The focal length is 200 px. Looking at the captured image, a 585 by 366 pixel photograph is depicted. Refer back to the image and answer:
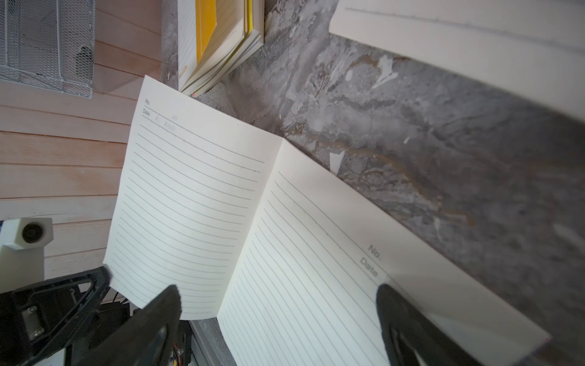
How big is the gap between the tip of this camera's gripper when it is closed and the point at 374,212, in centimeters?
5.9

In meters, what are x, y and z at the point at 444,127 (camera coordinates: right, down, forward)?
(0.065, -0.020, 0.081)

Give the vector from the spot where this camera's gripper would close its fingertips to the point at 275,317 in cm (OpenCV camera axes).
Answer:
(-0.5, 5.1, 6.7)

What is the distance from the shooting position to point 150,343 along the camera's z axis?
0.07 meters

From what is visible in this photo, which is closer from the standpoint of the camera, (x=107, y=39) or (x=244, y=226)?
(x=244, y=226)

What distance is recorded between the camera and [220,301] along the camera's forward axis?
213mm

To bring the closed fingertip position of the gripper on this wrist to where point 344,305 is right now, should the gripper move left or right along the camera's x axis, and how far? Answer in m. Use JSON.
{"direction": "right", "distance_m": 0.035}

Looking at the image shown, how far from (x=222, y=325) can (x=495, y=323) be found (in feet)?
0.78

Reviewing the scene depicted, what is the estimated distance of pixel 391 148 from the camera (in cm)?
9.7

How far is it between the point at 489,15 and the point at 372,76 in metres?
0.04

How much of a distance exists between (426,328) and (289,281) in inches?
3.78

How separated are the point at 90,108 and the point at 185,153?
546 millimetres

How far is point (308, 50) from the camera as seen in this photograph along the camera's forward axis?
0.14 meters

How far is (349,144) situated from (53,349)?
30.4 cm

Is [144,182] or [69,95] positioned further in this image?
[69,95]

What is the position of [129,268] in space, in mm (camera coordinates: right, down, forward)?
(-145, 79, 195)

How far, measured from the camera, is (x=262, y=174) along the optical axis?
16.9cm

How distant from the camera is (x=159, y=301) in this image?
0.265 ft

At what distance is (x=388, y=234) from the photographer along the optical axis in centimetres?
9.8

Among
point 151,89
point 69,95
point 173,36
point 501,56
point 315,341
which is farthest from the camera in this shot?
point 69,95

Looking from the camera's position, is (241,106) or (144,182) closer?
(144,182)

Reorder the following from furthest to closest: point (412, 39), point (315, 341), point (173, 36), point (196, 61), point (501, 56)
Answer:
point (173, 36)
point (196, 61)
point (315, 341)
point (412, 39)
point (501, 56)

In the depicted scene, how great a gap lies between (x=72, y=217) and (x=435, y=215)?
723mm

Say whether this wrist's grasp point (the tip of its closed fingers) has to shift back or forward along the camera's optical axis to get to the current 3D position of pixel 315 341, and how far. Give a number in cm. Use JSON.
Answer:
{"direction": "forward", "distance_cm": 3.6}

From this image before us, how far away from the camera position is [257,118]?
7.31 inches

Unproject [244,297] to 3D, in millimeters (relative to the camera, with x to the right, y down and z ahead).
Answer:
(-35, 105, 197)

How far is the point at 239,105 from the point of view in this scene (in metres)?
0.21
